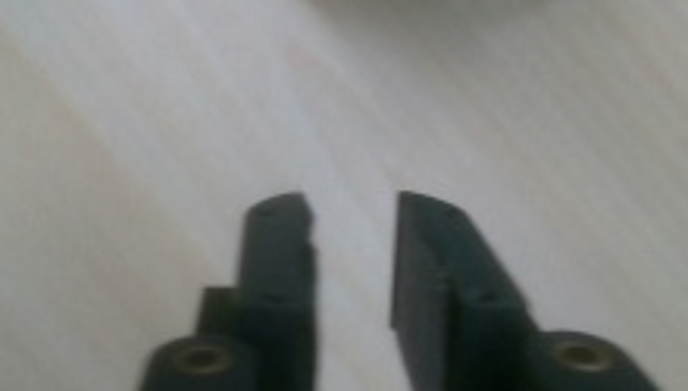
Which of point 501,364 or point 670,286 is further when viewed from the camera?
point 670,286

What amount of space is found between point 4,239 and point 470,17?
6.45 inches

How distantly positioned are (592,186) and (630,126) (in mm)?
25

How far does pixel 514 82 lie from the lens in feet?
0.76

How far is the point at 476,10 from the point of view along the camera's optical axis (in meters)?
0.23

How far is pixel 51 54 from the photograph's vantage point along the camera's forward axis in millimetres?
202

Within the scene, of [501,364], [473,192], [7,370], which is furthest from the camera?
[473,192]

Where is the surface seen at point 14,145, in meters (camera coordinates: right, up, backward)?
(-0.099, 0.015, -0.196)

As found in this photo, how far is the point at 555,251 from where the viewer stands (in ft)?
0.75

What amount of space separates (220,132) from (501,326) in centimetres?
15.0

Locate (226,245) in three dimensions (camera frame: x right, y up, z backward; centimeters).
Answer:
(-3.6, -1.5, -20.6)

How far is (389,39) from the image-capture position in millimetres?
225

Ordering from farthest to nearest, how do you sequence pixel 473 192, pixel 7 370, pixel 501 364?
pixel 473 192
pixel 7 370
pixel 501 364

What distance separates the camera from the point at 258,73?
0.21 m

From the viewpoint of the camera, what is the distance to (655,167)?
0.24 meters

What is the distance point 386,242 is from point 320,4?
8.0 cm

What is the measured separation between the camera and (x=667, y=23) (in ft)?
0.81

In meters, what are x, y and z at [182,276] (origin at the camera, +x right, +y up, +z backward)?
(-0.049, -0.025, -0.202)

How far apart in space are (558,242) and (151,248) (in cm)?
13.0

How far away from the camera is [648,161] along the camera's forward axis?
0.24 m

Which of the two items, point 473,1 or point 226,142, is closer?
point 226,142

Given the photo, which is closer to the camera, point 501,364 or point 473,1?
point 501,364

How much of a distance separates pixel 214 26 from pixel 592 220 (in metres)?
0.14
